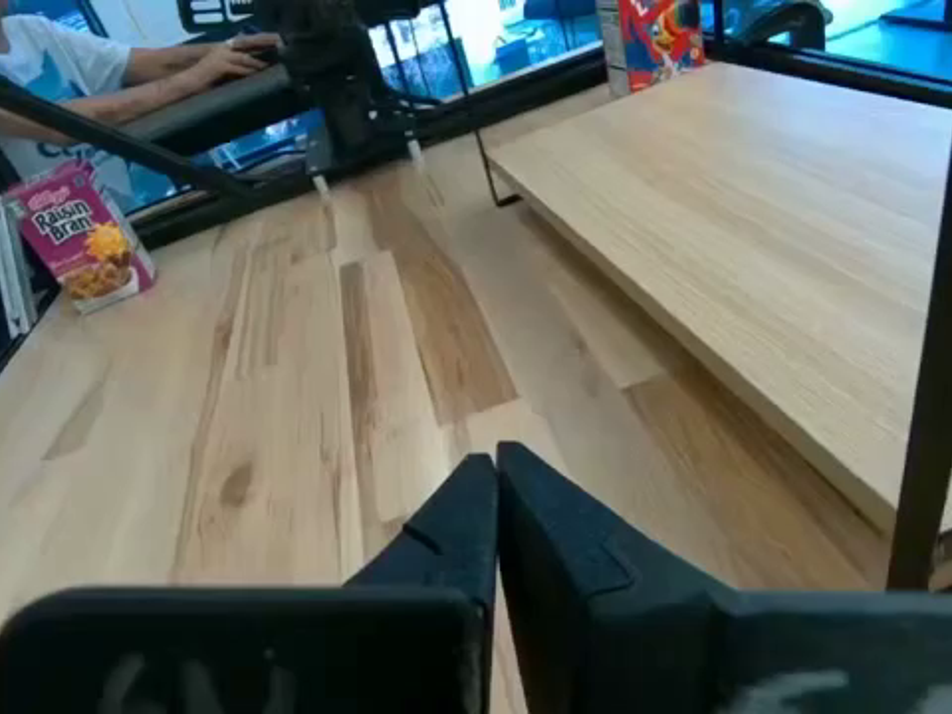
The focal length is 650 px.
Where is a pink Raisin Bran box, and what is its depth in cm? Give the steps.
Position in the image: (74, 227)
Edge pixels: (41, 175), (118, 297)
Size in the image = sqrt((118 - 41)^2 + (297 - 175)^2) = 144 px
Real size: about 12.2 cm
Depth = focal length * real size / size in the image = 650 * 12.2 / 144 = 55.1 cm
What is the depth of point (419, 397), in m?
0.35
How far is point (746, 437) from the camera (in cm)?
26.1
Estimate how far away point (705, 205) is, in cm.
32.7
